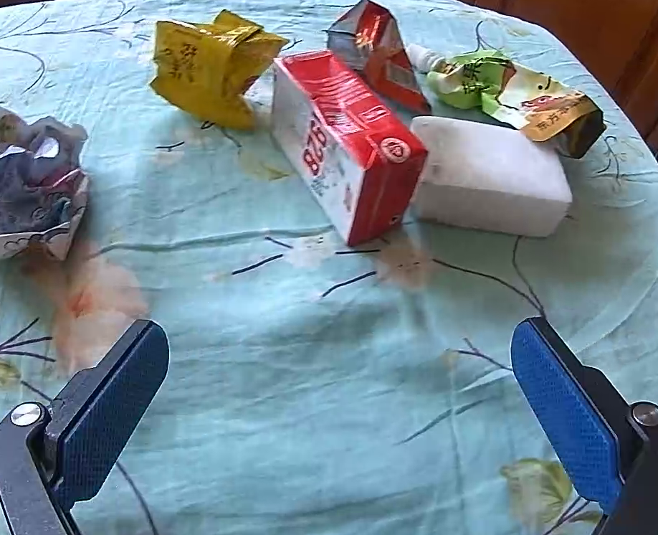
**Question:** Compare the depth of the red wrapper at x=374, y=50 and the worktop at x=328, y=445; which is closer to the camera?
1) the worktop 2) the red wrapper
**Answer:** 1)

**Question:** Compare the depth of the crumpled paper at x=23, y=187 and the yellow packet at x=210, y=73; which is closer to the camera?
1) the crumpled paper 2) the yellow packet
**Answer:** 1)

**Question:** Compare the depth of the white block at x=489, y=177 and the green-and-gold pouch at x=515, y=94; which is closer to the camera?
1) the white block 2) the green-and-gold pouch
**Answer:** 1)

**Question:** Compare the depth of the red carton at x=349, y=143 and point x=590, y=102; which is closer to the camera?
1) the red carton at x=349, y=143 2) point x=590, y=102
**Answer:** 1)

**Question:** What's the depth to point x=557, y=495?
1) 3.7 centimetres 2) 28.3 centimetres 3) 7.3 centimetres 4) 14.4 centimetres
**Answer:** 4)

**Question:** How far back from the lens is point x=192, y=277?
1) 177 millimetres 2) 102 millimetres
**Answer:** 1)

